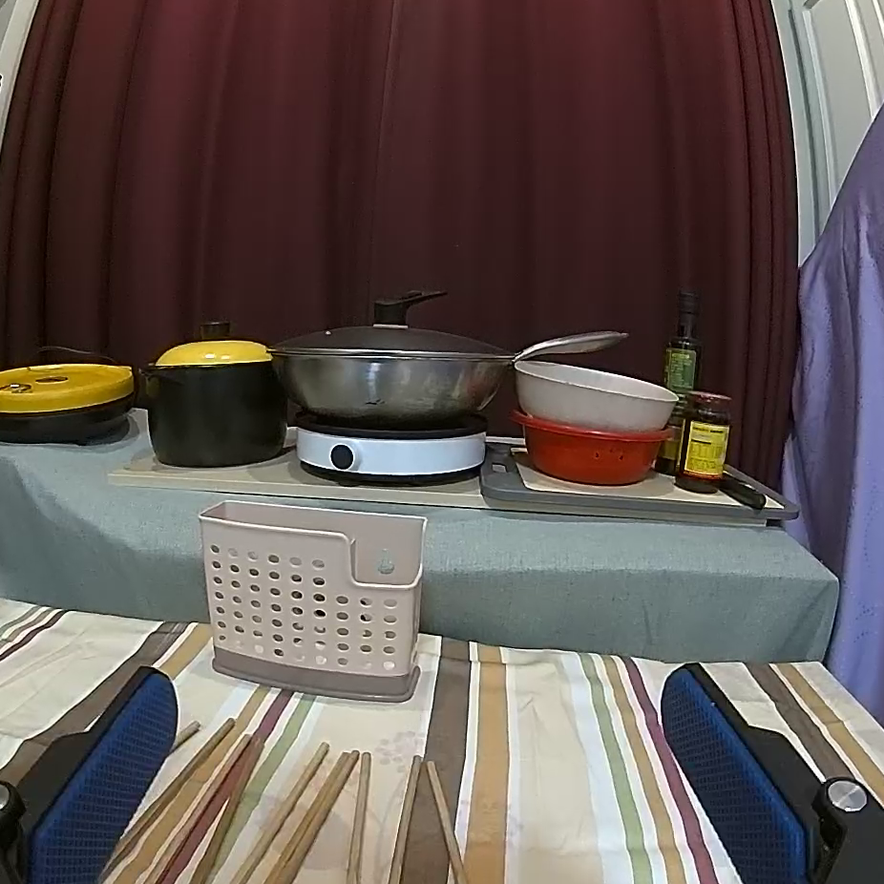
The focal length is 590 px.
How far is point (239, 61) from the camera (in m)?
0.94
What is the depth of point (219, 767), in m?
0.37
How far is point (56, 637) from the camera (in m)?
0.51
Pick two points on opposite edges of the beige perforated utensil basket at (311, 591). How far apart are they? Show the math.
Real span ≈ 15.7 cm
Edge pixels: (301, 690), (316, 509)
Apparent span = √((316 − 301)² + (690 − 509)²) = 182 px
